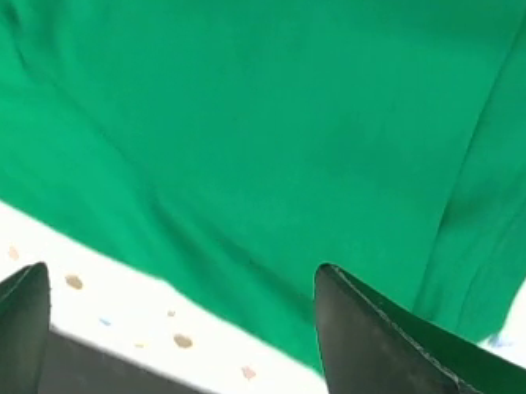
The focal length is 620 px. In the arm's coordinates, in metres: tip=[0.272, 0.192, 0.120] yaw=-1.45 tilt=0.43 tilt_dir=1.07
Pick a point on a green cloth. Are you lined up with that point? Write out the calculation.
Green cloth: at (248, 46)
Spot straight below the gripper: (284, 83)
Error right in the picture ≈ -0.015 m
Error up in the picture ≈ 0.013 m
Picture right, in the arm's axes = (cos(yaw), sin(yaw)) = (cos(-1.45), sin(-1.45)) = (0.121, -0.993)
Picture up, in the arm's axes = (-sin(yaw), cos(yaw)) = (0.993, 0.121)
Move = error right × picture right + error up × picture up = -0.015 × (0.121, -0.993) + 0.013 × (0.993, 0.121) = (0.011, 0.016) m
New position = tip + move = (0.272, 0.192) + (0.011, 0.016) = (0.283, 0.208) m
Length of the move = √(0.011² + 0.016²) = 0.019 m
Lined up (within 0.02 m)? 0.019 < 0.02, so yes
